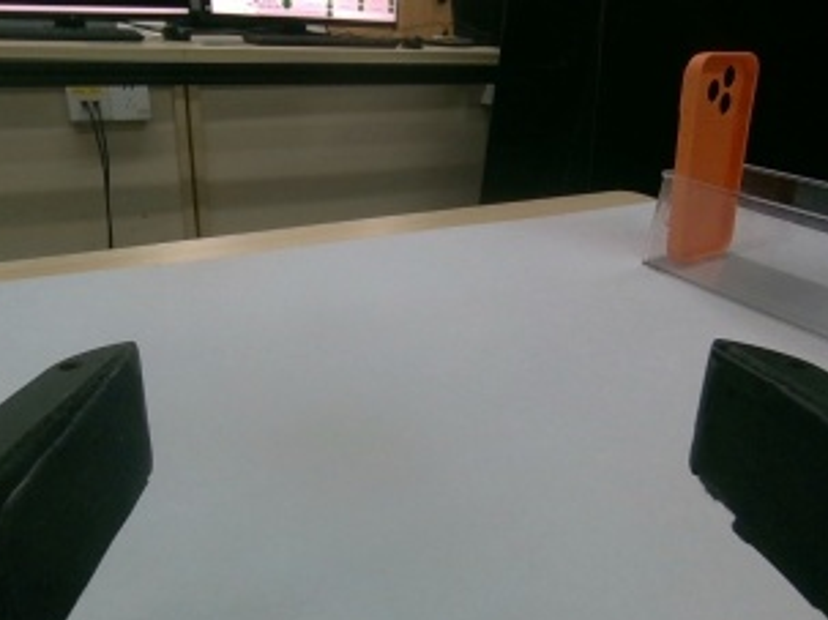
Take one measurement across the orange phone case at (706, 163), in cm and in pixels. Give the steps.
True span: about 15.2 cm
Endpoints: (692, 260), (724, 52)
Span in pixels = sqrt((724 - 692)^2 + (260 - 52)^2) = 210 px
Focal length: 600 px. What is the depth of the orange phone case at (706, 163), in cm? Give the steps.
Distance from the camera = focal length * true span / span in pixels = 600 * 15.2 / 210 = 43.4 cm
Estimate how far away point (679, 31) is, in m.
1.204
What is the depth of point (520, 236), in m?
0.518
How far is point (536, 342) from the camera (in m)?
0.354
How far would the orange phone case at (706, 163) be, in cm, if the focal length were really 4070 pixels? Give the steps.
Distance from the camera = focal length * true span / span in pixels = 4070 * 15.2 / 210 = 294.6 cm
